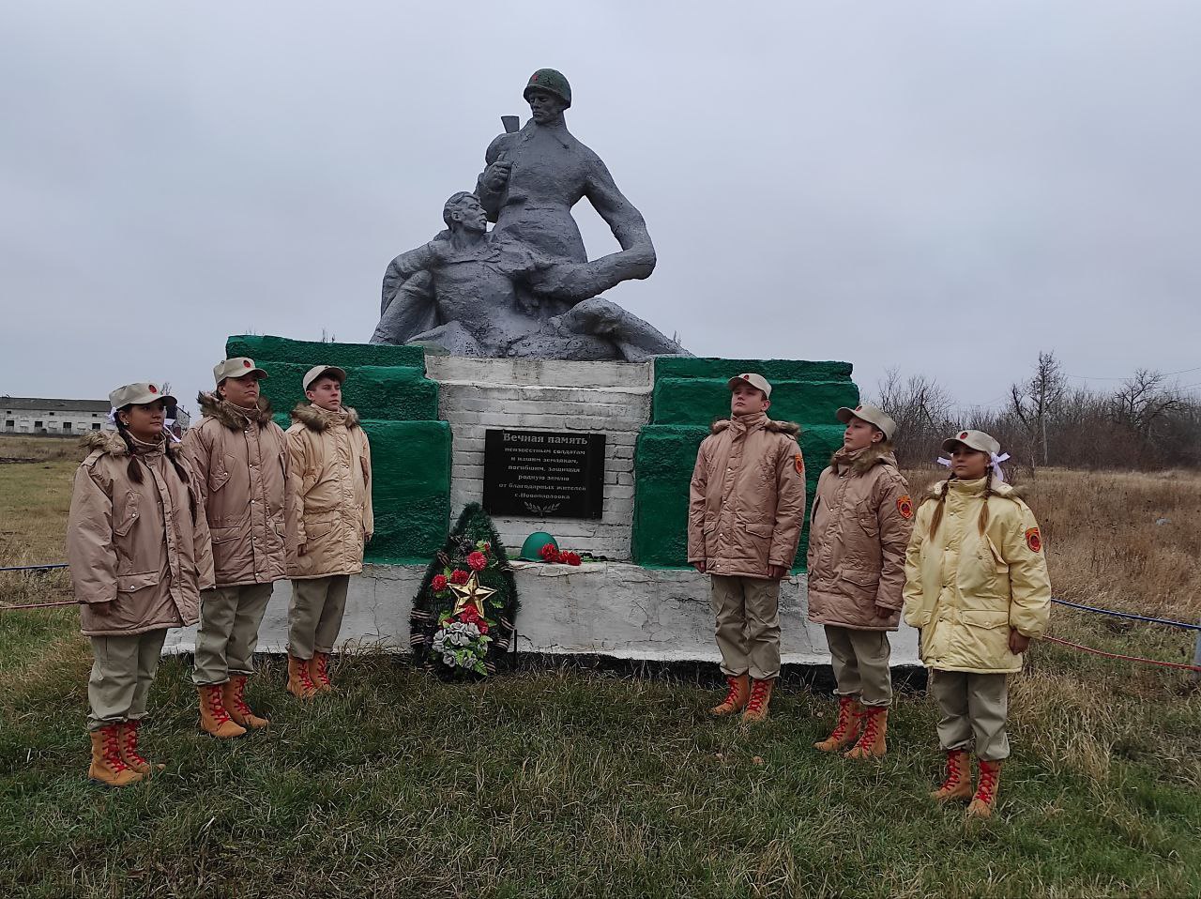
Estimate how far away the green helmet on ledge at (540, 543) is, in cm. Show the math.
Edges: (521, 546), (558, 546)
Physical span ≈ 22.6 cm
Apparent span = 558 - 521 = 37 px
Focal length ≈ 850 px
Distance = focal length · physical span / apparent span = 850 · 22.6 / 37 = 519.2 cm
